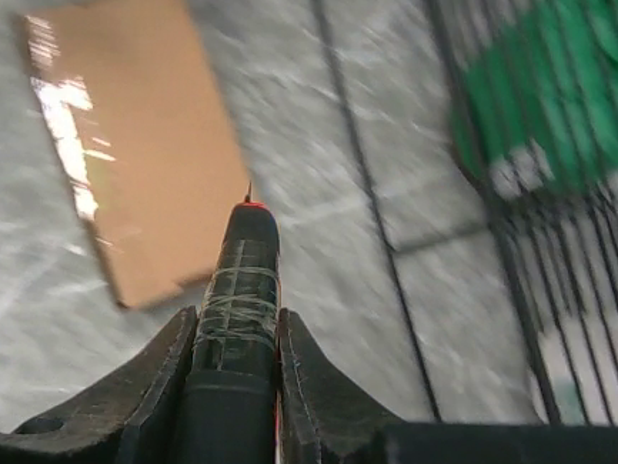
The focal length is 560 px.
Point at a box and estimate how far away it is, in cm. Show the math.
Pixel: (124, 82)
Endpoints: (65, 168), (225, 111)
Size in the image = √((225 - 65)² + (168 - 111)²) = 170 px
Real size ≈ 9.9 cm
Depth = focal length × real size / size in the image = 560 × 9.9 / 170 = 32.6 cm
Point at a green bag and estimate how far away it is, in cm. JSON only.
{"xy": [547, 110], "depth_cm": 30.7}
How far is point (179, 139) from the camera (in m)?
0.331
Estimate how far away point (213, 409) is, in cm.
10.4
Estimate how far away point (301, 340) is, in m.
0.118
